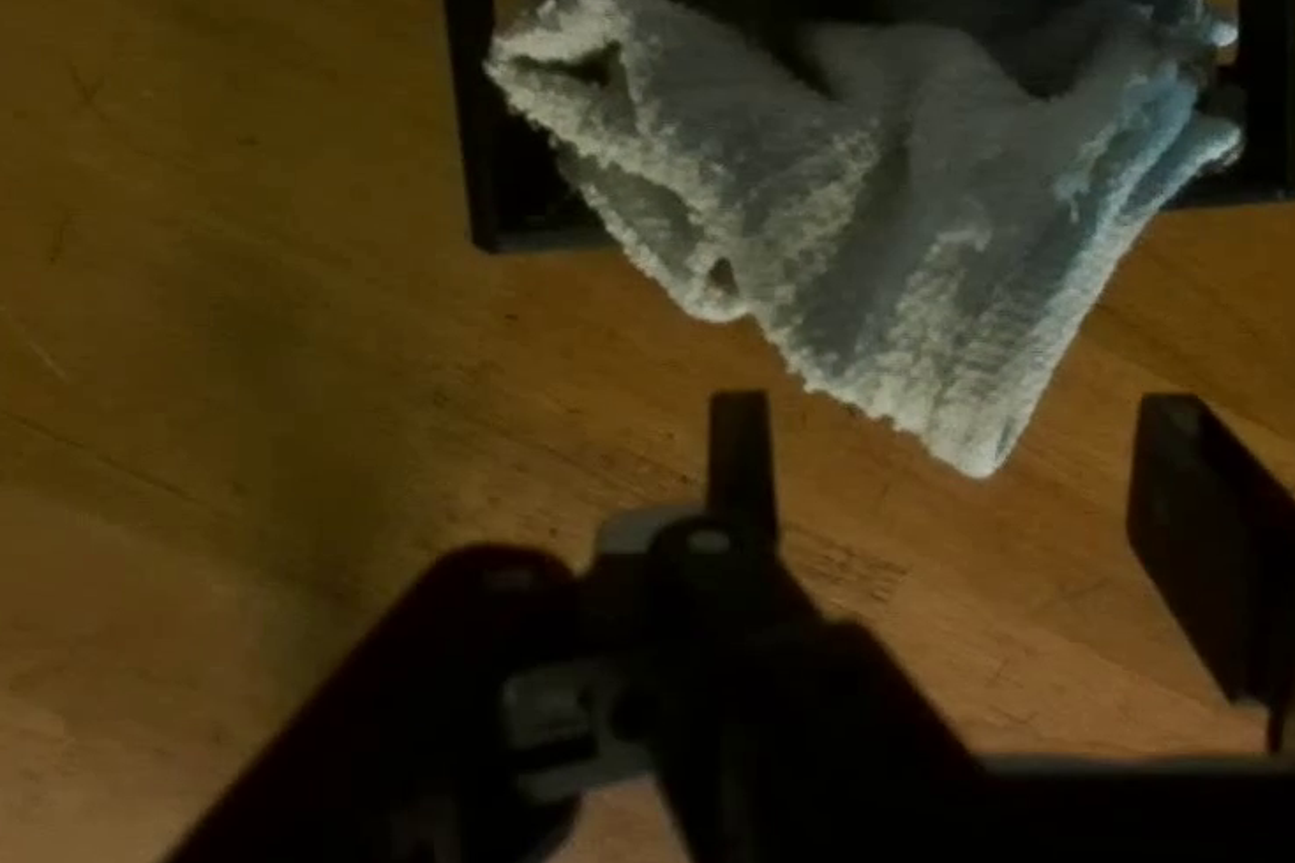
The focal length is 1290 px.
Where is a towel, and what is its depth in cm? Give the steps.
Position in the image: (854, 59)
Endpoints: (536, 3), (1197, 107)
Apparent size = sqrt((1197 - 536)**2 + (107 - 3)**2) = 669 px
Actual size ~ 9.8 cm
Distance from the camera = focal length * actual size / apparent size = 1290 * 9.8 / 669 = 18.9 cm
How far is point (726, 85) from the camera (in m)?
0.183
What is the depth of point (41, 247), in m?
0.353
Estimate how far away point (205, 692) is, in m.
0.375
